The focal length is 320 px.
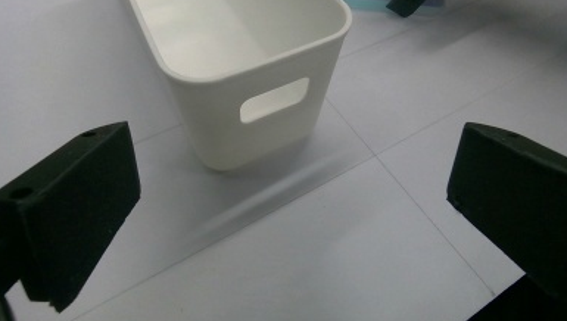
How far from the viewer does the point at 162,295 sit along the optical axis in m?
0.18

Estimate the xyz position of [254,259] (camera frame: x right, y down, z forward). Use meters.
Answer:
(-0.018, 0.059, 0.189)

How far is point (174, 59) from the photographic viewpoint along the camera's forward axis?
26.8 cm

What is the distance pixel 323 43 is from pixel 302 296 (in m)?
0.14

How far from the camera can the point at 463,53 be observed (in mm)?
289

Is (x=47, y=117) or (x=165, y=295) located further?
(x=47, y=117)

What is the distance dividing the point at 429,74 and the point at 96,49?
0.944 feet

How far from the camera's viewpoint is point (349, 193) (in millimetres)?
214

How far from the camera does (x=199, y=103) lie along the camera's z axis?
0.483ft

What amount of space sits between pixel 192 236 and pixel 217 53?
15.9 cm

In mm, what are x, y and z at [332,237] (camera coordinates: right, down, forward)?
(30, 48, 198)

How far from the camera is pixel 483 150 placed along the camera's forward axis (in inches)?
3.05

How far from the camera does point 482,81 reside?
27.2 cm

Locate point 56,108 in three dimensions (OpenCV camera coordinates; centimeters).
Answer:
(-17.4, -4.0, 23.8)

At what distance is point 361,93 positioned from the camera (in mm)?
260

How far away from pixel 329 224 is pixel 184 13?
23.6 centimetres

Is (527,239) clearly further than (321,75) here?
No

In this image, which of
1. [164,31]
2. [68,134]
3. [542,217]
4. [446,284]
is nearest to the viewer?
[542,217]

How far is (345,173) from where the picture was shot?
0.22m

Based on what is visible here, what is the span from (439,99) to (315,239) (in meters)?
0.16

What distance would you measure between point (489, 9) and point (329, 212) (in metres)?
0.28

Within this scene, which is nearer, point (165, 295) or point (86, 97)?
point (165, 295)

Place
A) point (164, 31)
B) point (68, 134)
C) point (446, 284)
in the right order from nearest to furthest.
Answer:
point (446, 284) < point (68, 134) < point (164, 31)
